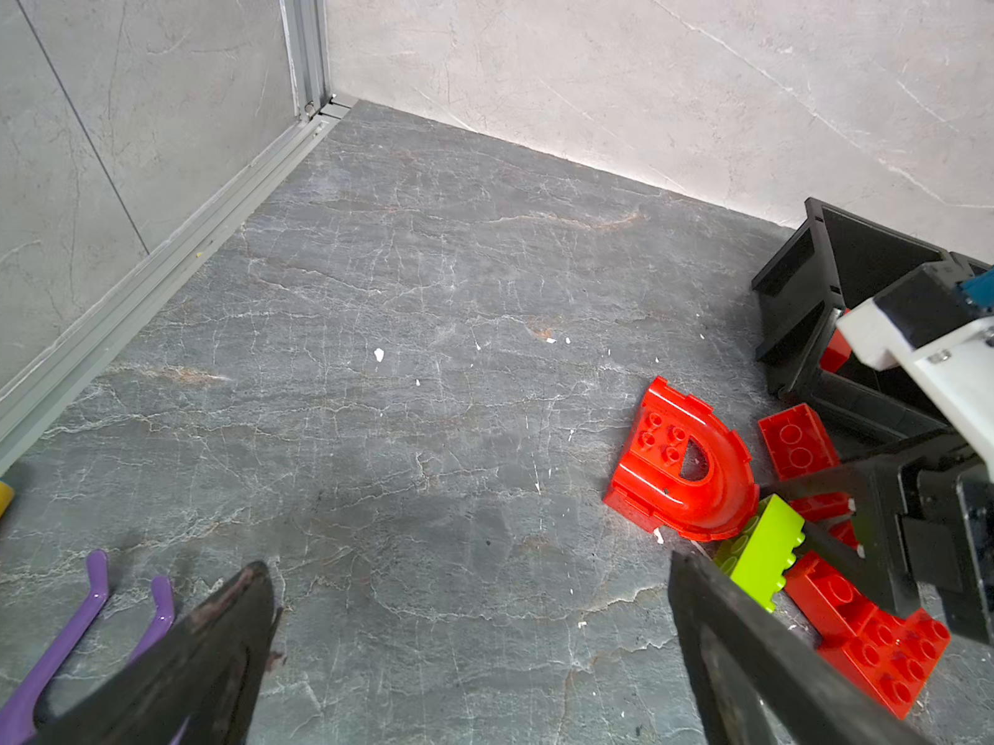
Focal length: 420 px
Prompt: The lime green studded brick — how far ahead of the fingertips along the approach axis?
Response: approximately 0.087 m

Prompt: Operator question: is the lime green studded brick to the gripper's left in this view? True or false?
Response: false

